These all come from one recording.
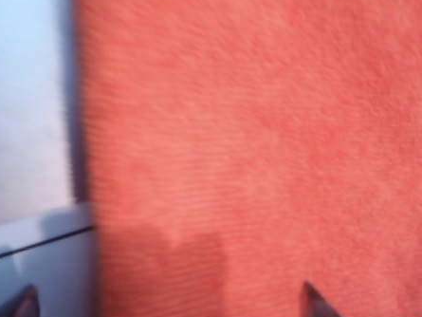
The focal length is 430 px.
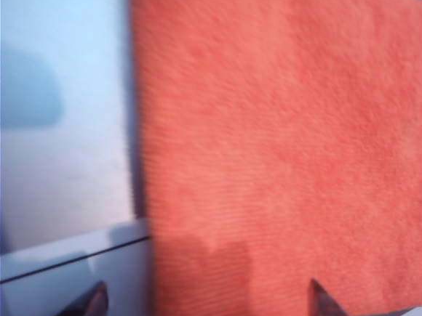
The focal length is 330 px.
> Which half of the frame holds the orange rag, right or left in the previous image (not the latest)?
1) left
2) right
2) right
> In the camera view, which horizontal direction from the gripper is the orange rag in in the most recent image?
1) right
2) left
1) right
